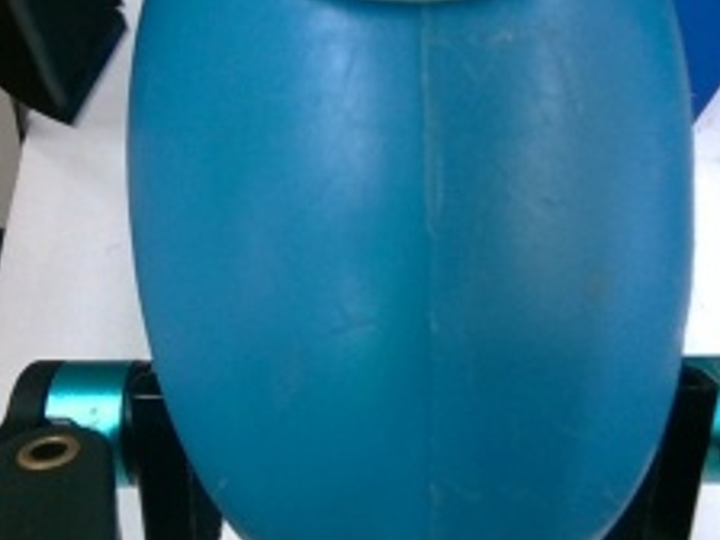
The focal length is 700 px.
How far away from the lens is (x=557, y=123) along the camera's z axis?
0.049 meters

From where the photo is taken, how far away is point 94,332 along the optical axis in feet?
1.125

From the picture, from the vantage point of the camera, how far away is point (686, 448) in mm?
76

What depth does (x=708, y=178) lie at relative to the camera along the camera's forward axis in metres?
0.394

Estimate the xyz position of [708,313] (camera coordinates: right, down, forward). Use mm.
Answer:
(172, 22, 355)

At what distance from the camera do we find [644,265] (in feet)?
0.177

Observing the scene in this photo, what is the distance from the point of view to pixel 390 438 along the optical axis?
51 millimetres

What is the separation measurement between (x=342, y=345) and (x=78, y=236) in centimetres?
35.4

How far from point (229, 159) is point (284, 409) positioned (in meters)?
0.019

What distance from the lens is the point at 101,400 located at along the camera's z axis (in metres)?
0.075

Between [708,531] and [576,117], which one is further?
[708,531]

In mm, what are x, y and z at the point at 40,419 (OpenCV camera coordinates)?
(-35, 16, 74)

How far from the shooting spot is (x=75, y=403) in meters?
0.075

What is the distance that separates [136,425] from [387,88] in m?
0.049

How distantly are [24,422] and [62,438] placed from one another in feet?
0.036

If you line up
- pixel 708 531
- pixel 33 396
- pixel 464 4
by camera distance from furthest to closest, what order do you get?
pixel 708 531, pixel 33 396, pixel 464 4

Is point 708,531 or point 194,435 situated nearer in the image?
point 194,435

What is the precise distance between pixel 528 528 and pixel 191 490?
0.041 metres

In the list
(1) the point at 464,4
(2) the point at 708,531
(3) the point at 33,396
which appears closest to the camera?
(1) the point at 464,4

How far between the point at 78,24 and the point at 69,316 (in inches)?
11.87

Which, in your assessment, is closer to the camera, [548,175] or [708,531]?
[548,175]

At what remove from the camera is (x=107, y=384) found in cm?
7.7

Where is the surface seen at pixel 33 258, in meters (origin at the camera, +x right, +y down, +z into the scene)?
(-0.174, -0.006, 0.363)
